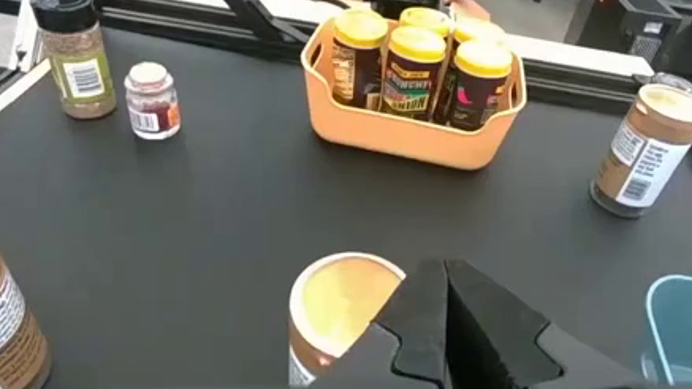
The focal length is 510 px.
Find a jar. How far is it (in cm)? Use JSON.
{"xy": [154, 105], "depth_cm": 44.0}
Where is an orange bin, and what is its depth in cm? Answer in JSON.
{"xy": [365, 128], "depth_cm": 46.7}
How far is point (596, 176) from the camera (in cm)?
49.3
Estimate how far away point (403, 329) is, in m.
0.072
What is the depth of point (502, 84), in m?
0.446
